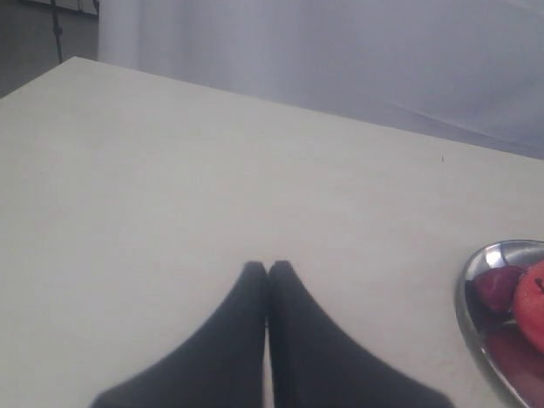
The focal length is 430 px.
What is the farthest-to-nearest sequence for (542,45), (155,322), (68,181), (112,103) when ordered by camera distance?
(542,45), (112,103), (68,181), (155,322)

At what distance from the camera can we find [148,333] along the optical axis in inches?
12.07

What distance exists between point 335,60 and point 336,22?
7.8cm

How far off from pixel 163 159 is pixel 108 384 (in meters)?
0.267

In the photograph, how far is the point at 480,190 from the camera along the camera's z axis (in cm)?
55.2

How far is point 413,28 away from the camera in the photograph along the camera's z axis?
89.2 cm

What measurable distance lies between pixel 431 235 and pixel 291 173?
0.552 ft

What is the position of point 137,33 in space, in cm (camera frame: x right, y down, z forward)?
(-27.7, -35.1, 87.6)

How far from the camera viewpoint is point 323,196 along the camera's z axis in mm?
481

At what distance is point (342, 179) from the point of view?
519mm

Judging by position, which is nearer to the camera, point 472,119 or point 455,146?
point 455,146

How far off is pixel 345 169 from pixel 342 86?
1.581ft

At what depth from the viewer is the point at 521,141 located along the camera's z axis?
1011 mm

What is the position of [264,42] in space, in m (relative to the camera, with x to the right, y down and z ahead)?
(-0.016, -0.342, 0.898)

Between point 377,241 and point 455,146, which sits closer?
point 377,241

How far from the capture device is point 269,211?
0.443 m

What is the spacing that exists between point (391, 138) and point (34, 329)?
513 millimetres

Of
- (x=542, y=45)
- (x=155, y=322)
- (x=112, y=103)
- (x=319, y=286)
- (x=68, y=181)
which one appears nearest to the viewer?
(x=155, y=322)

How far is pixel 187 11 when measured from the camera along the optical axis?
0.863m

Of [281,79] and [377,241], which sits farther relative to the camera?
[281,79]

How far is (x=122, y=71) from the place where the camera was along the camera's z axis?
65.4cm

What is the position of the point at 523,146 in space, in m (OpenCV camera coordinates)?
(0.591, -0.135, 1.017)

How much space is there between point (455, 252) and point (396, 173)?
0.477ft
